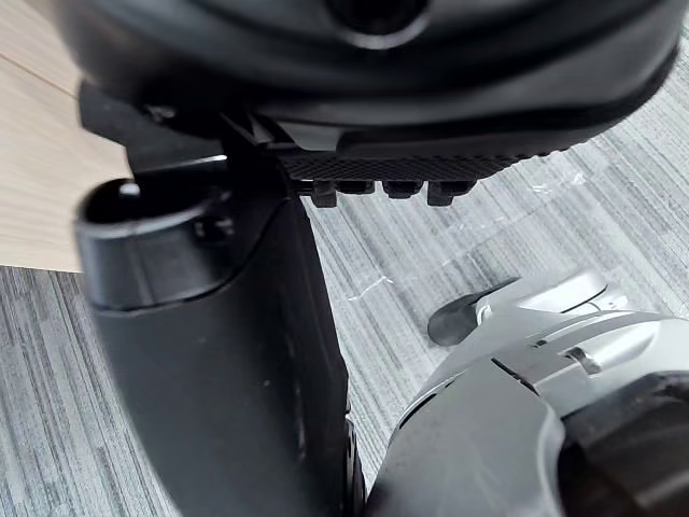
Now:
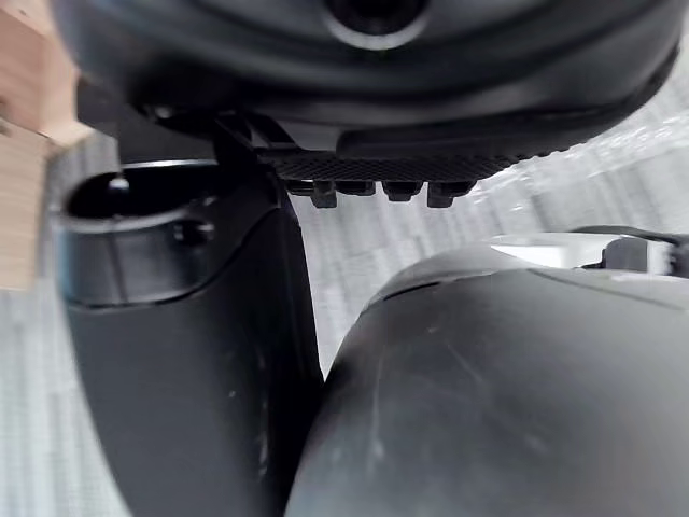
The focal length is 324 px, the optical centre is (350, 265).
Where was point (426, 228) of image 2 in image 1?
hidden
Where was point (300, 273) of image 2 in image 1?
on the gripper
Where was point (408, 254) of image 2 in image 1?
hidden
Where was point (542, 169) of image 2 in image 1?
[397, 257]
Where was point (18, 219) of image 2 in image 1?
out of view
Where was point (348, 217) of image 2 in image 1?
hidden
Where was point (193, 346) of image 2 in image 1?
moved
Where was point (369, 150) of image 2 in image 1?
on the gripper
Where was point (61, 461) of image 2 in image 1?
out of view
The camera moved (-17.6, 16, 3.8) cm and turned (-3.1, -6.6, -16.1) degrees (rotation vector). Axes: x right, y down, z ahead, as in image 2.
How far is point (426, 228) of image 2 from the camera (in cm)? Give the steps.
Same point in image 1: hidden, so can't triangulate
Estimated depth: about 62.8 cm
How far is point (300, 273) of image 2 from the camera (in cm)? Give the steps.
Same point in image 1: it moves with the camera, so can't triangulate
Estimated depth: about 7.2 cm
